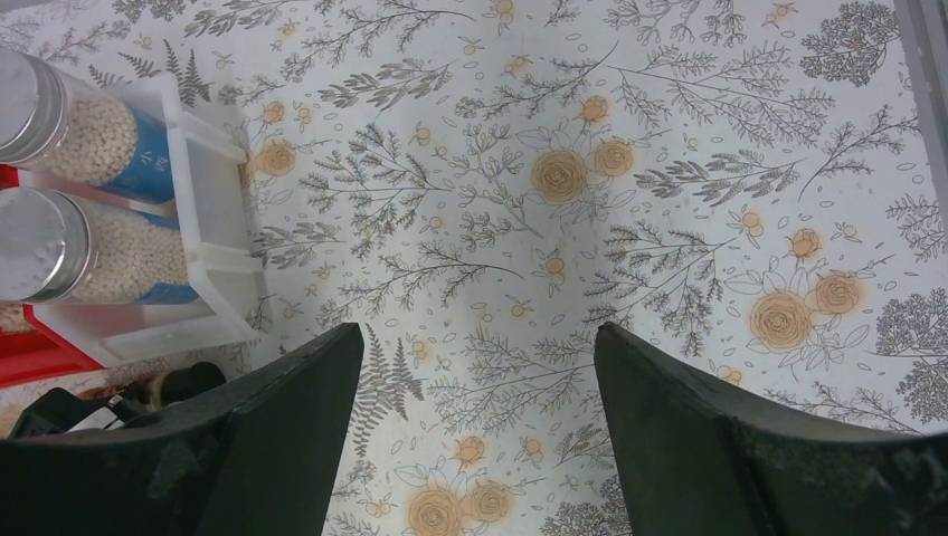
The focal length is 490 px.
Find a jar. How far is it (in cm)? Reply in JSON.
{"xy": [74, 134], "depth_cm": 26.1}
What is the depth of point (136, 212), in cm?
28.7
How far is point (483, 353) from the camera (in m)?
0.355
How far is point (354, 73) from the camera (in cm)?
38.2
